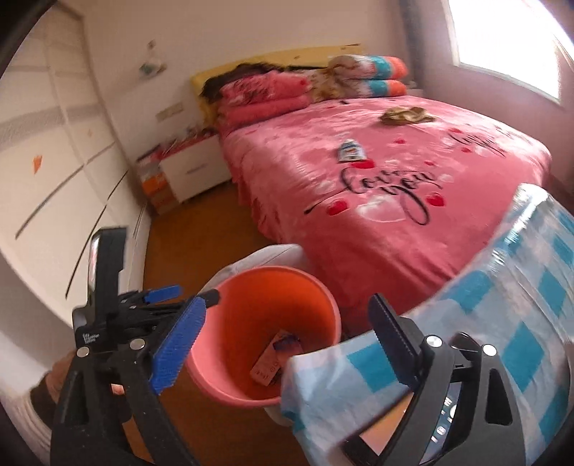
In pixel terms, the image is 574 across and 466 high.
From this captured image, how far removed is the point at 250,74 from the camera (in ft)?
4.110

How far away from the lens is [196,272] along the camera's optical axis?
1.116 metres

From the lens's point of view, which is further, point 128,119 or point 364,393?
point 128,119

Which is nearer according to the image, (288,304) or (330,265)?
(288,304)

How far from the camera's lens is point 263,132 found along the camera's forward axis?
114.8cm

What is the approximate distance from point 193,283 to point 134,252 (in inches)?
22.24

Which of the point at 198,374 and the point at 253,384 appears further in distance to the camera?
the point at 253,384

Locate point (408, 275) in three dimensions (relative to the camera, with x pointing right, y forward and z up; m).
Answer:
(0.184, 0.301, -0.058)

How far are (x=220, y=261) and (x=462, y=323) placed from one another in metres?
1.132

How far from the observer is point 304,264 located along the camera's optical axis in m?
0.464

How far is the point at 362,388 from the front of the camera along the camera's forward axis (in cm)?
13.2

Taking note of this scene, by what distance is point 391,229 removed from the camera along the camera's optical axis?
1.231ft

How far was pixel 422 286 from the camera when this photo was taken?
282 millimetres

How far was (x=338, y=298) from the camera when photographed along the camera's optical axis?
42.1cm

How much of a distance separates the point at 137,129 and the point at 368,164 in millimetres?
1950

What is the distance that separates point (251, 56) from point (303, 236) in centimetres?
195.7

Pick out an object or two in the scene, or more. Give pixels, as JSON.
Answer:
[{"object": "table", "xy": [520, 305]}]

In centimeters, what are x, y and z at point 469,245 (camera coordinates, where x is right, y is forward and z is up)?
(33.4, 30.8, -1.5)
